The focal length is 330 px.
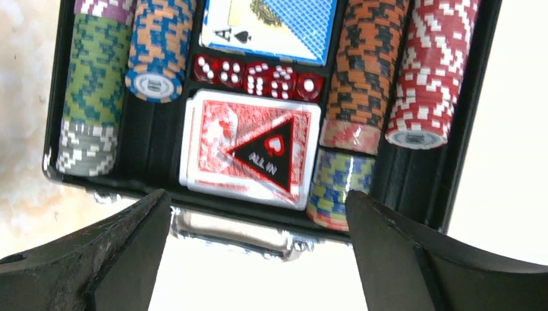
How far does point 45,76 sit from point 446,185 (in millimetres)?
328

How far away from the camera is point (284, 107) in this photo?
23.1 cm

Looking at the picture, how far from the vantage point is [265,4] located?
0.23 m

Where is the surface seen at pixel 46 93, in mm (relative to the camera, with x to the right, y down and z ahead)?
(-193, -52, 273)

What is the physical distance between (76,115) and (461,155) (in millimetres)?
264

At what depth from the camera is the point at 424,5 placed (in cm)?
20.8

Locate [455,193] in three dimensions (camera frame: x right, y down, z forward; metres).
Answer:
(0.123, 0.026, 0.223)

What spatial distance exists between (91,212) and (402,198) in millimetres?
258

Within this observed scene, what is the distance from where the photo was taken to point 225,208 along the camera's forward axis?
0.764 feet

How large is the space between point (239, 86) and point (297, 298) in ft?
0.59

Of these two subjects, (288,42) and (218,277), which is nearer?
(288,42)

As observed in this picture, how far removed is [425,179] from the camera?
242mm

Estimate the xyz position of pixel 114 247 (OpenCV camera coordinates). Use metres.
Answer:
(-0.045, 0.026, 0.091)

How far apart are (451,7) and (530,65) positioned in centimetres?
9.8

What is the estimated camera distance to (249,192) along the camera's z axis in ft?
0.78

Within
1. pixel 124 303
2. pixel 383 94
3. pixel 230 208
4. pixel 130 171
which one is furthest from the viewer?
pixel 130 171

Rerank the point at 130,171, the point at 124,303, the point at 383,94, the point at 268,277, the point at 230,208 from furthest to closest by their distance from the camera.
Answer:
the point at 268,277 > the point at 130,171 > the point at 230,208 > the point at 383,94 > the point at 124,303

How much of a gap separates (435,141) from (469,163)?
0.06m

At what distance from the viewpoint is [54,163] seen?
0.24 metres

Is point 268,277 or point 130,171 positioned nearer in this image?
point 130,171

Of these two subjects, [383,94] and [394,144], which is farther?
[394,144]

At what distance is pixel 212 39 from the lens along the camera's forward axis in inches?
9.04

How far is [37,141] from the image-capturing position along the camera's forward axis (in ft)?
0.91
